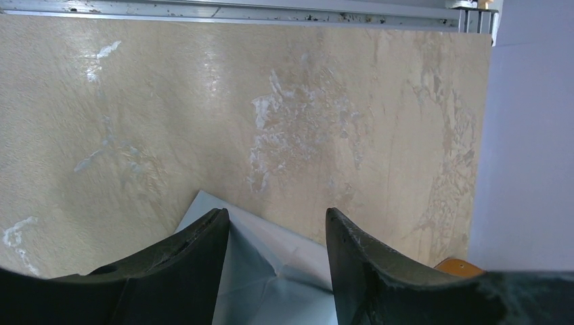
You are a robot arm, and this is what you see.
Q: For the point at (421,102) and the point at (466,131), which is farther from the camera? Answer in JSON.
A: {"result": "point at (466,131)"}
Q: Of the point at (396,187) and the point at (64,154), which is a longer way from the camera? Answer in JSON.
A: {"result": "point at (396,187)"}
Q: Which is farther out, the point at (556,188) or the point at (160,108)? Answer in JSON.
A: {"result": "point at (556,188)"}
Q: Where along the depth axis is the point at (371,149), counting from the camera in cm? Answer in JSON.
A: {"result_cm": 28.5}
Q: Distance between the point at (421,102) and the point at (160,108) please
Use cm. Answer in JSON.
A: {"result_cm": 25.8}
